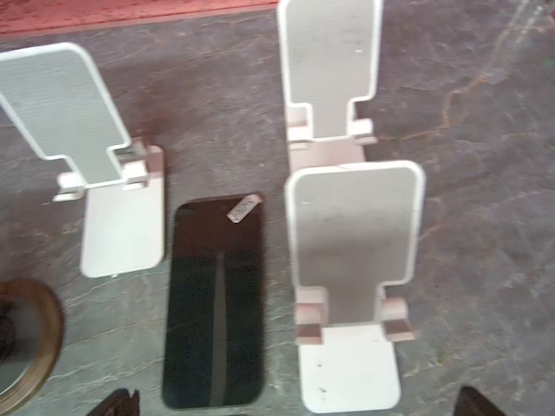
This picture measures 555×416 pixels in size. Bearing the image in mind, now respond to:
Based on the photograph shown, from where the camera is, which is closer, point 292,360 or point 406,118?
point 292,360

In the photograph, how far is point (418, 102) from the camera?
0.32m

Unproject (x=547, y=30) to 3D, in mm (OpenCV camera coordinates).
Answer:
(288, -176, 347)

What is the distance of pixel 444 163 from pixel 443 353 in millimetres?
152

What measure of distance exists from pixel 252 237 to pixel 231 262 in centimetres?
2.5

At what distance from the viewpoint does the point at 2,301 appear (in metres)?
0.25

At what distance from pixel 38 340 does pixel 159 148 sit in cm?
17.2

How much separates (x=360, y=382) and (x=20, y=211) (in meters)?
0.32

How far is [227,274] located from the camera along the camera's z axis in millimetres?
259

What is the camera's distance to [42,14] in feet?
1.36

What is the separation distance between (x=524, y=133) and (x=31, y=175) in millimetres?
461

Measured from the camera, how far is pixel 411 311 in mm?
243

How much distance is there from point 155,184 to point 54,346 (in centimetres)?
13.9

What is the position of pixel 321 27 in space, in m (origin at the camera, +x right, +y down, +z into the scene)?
(0.030, -0.111, 0.220)

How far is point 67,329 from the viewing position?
0.842 ft

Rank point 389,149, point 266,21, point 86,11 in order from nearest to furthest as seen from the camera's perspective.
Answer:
point 389,149
point 266,21
point 86,11

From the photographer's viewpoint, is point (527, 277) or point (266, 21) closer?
point (527, 277)

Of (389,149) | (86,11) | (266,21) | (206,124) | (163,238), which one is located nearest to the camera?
(163,238)

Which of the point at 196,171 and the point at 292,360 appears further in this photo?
the point at 196,171

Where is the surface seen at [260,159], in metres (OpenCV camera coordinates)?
(-0.015, -0.042, 0.309)

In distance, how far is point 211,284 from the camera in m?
0.26

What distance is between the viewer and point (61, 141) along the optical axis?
0.24m

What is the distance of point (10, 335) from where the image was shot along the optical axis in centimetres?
24.5
